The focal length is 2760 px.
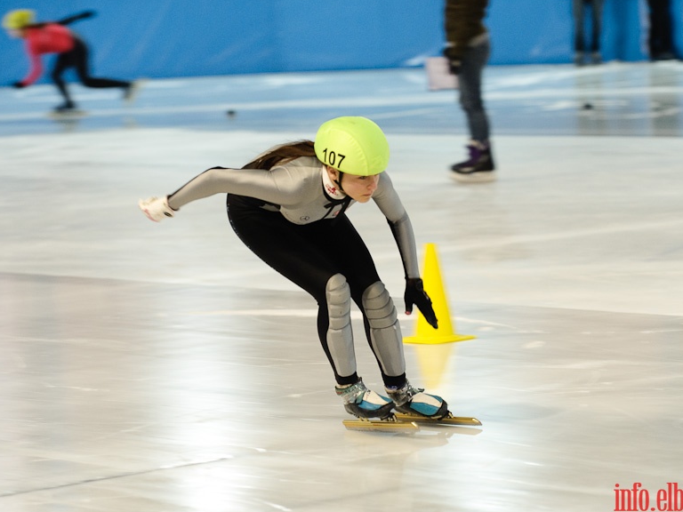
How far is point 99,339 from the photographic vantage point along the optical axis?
43.1ft

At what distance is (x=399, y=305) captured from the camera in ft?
46.2

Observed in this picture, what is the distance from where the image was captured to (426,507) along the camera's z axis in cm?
789

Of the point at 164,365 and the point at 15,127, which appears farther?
the point at 15,127

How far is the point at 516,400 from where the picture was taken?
33.8ft

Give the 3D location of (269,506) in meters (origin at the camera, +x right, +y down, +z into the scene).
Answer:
(-0.21, 0.73, 8.00)

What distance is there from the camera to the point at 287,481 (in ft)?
27.8

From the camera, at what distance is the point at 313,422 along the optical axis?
32.6 feet

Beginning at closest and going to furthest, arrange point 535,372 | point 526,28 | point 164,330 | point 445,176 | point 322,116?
1. point 535,372
2. point 164,330
3. point 445,176
4. point 322,116
5. point 526,28

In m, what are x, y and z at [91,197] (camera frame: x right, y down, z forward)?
(-2.22, -0.52, 24.45)

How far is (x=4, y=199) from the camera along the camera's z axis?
81.3 ft

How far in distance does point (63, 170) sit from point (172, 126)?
9.70m

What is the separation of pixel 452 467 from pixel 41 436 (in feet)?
5.83

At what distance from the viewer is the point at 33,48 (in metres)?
44.1

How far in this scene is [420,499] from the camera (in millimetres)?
8045

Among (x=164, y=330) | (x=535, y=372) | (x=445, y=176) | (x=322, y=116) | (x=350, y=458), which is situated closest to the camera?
(x=350, y=458)

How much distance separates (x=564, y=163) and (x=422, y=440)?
672 inches

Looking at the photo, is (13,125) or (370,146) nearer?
(370,146)

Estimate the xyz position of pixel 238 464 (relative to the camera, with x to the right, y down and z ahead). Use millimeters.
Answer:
(-331, 671, 8885)

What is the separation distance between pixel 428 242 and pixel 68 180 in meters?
9.89

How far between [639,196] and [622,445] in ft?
41.5

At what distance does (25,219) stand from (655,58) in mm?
34954

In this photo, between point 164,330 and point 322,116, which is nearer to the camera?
point 164,330
